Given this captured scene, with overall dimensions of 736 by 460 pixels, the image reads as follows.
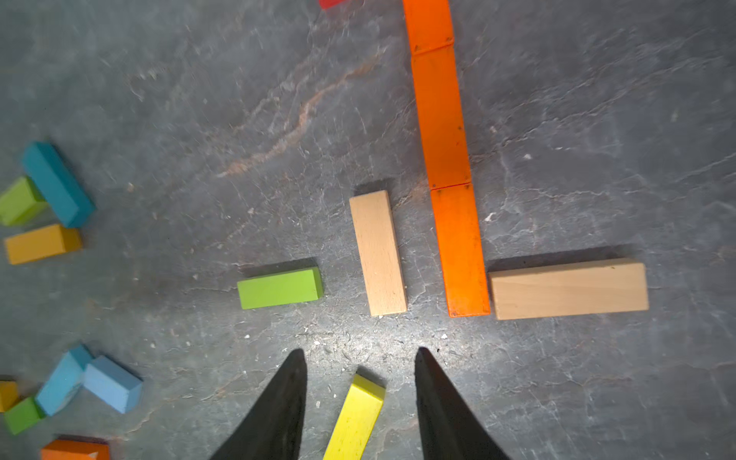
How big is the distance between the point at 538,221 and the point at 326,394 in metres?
0.228

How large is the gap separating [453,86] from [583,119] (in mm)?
94

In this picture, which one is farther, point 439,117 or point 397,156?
point 397,156

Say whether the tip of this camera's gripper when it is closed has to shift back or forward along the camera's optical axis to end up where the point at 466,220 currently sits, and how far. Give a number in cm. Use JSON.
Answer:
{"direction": "forward", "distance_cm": 9.2}

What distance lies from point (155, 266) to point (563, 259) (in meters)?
0.376

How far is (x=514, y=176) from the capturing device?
193 millimetres

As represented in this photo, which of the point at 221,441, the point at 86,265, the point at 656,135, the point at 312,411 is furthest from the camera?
the point at 86,265

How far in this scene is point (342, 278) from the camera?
228 mm

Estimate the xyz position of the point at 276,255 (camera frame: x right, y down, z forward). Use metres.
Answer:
(-0.079, 0.028, 0.239)

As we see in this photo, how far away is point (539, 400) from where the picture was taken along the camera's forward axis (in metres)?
0.199

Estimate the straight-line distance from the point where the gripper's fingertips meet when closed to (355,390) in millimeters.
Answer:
145

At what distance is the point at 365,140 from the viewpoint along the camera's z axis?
214mm

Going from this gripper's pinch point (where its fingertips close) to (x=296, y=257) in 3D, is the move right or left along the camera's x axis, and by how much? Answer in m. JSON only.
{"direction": "left", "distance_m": 0.060}

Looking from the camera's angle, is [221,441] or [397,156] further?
[221,441]

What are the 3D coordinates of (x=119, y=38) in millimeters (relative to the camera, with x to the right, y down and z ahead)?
(-247, -174, 261)

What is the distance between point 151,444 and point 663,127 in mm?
541

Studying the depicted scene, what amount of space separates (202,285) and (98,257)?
139mm

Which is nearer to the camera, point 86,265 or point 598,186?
point 598,186

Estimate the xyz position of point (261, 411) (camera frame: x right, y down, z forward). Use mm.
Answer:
(-26, 46, 66)

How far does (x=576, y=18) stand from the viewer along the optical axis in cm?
17.7

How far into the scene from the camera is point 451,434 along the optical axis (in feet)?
0.196

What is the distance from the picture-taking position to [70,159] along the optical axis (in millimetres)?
286

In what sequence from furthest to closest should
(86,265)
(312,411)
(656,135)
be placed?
(86,265) → (312,411) → (656,135)

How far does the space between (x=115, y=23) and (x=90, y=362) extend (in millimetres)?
336

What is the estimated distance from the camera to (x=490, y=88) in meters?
0.192

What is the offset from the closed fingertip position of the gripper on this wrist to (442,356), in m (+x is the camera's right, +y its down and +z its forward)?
(0.066, 0.052, 0.118)

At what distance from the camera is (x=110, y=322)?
290 mm
